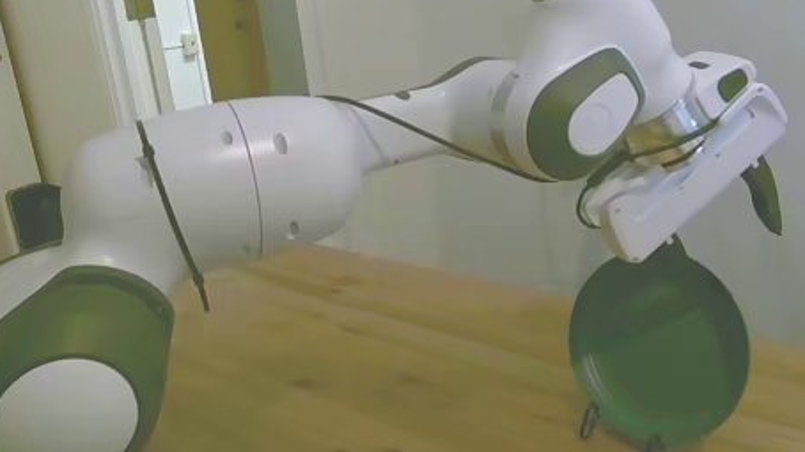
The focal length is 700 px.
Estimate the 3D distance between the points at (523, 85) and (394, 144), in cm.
12.2
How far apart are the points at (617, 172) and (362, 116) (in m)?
0.235
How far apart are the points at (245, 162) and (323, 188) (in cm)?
5.2
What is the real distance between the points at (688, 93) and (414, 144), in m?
0.227
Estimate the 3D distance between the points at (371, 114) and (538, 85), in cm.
13.7
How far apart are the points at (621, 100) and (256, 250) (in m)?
0.292
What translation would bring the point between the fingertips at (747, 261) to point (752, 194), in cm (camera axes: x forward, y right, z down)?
-1.8, -0.5, -6.7
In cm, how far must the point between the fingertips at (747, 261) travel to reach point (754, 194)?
7.0
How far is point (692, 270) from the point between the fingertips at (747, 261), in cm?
7.2
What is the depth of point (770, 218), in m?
0.675
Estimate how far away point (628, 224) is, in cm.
61.8
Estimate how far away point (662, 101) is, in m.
0.566
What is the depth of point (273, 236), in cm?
44.7
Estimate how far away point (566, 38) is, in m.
0.534
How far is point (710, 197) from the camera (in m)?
0.632
